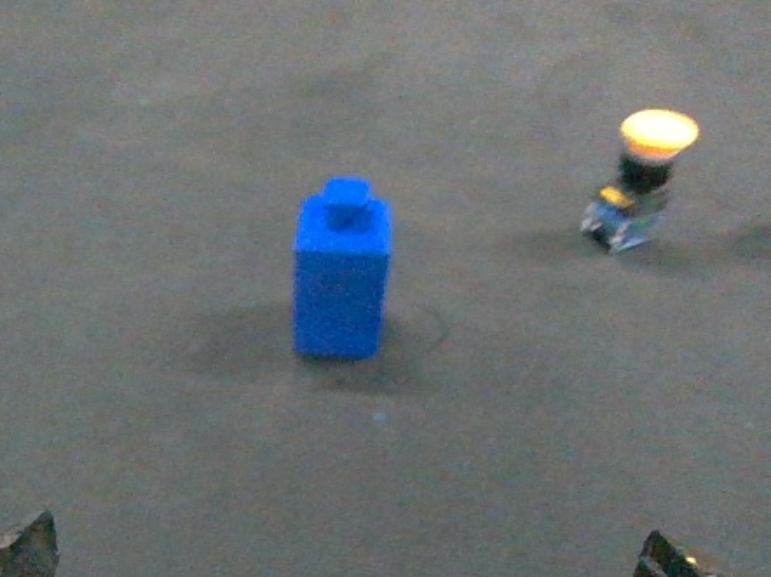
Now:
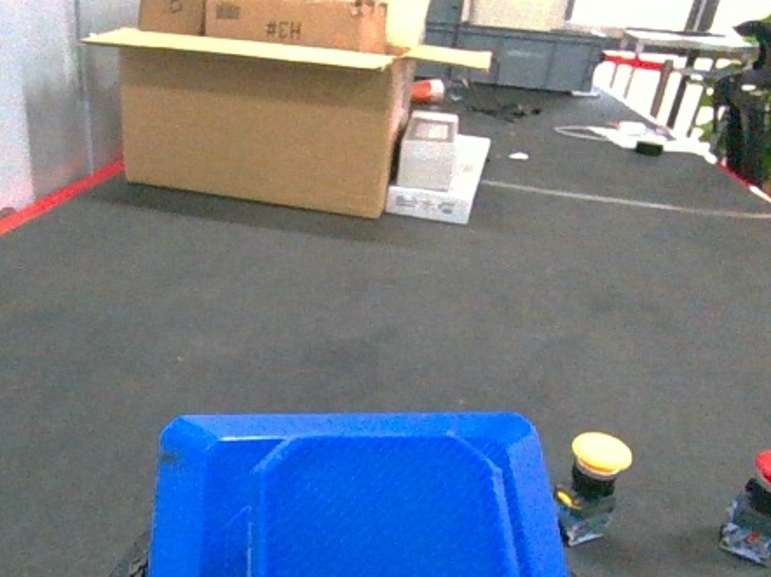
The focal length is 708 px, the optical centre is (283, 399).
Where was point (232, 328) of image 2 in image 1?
[200, 67]
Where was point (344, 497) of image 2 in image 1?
moved
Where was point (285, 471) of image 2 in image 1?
moved
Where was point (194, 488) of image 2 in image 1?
moved
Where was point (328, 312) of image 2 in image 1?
[310, 43]
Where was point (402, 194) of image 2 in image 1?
out of view
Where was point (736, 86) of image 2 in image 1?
out of view
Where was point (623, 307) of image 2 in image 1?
[650, 15]
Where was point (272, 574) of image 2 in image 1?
moved
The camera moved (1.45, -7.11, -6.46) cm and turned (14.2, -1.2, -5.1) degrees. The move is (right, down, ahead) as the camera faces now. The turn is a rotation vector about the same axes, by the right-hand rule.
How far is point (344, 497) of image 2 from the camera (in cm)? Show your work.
In image 1: it moved, so can't triangulate
Depth ≈ 7.3 cm
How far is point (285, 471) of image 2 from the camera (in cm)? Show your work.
In image 1: it moved, so can't triangulate
Depth ≈ 7.4 cm
